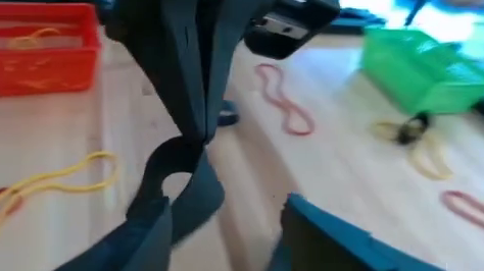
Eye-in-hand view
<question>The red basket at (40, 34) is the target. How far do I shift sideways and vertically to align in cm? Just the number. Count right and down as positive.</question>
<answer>-20.4, -5.1</answer>
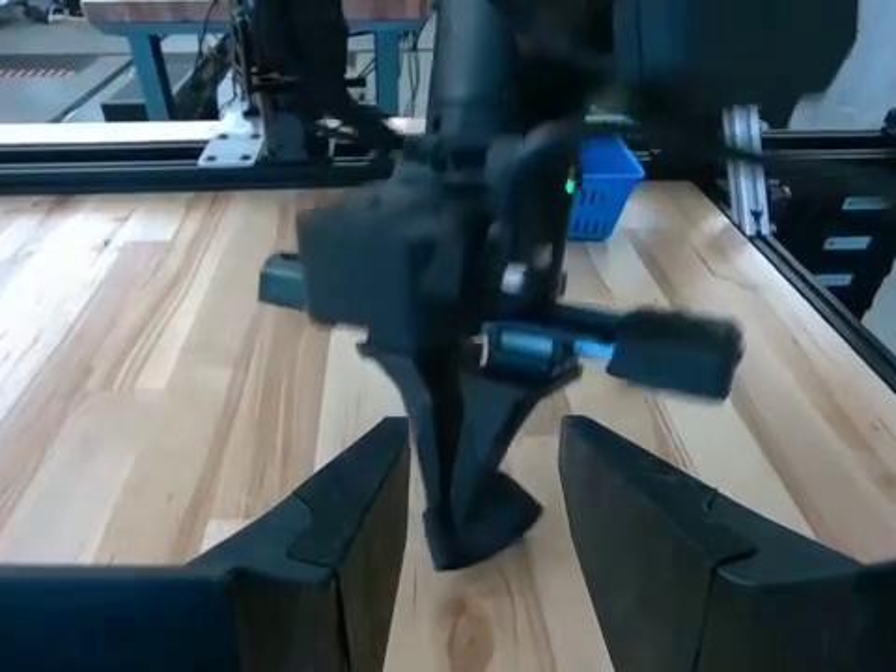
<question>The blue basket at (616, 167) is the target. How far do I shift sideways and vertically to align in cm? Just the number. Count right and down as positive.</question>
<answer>12.5, -2.4</answer>
